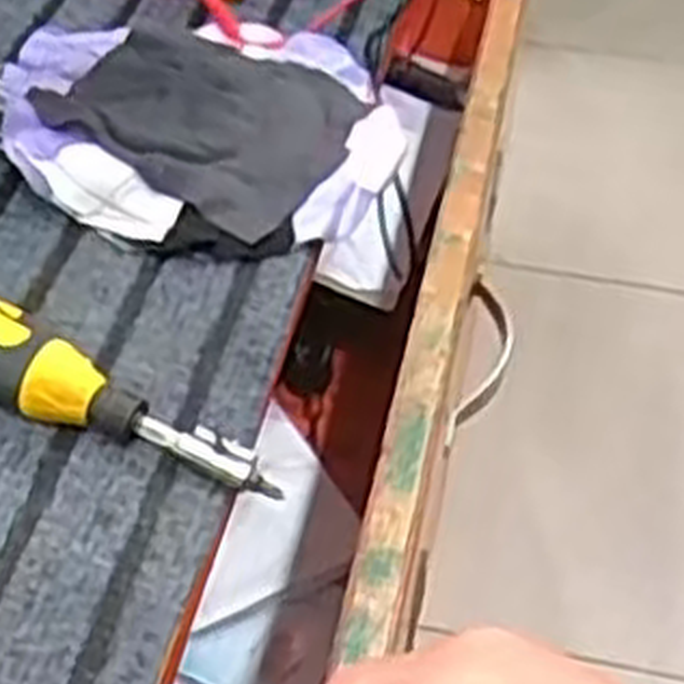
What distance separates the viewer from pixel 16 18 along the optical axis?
67.3cm

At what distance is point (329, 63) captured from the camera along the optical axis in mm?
626

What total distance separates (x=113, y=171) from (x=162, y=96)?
6.4 cm

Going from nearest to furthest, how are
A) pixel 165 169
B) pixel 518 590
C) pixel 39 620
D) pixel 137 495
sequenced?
pixel 39 620 < pixel 137 495 < pixel 165 169 < pixel 518 590

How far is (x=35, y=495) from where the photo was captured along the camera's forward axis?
1.399 feet

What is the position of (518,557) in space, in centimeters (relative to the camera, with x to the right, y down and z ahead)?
(17.8, 21.7, 138.8)

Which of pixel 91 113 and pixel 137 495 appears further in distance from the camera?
pixel 91 113

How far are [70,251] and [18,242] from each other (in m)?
0.02

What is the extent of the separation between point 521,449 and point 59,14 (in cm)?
90.0

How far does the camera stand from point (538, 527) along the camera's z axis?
1.42m

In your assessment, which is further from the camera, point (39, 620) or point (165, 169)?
point (165, 169)

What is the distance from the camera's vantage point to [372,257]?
2.282ft

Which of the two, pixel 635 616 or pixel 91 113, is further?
pixel 635 616

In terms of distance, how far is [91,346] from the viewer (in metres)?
0.48

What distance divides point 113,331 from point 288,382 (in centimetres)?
25.2

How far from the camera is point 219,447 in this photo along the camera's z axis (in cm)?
42.9

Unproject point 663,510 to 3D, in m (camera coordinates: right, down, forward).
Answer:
(0.339, 0.178, 1.461)

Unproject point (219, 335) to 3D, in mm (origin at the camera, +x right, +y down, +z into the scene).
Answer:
(-44, -2, 485)

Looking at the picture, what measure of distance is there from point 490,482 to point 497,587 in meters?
0.12

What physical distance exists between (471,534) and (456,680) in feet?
3.97

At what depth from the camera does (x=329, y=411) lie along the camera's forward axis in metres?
0.72

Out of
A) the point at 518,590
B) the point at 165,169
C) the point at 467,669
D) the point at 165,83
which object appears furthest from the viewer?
the point at 518,590

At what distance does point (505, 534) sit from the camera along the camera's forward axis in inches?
55.01
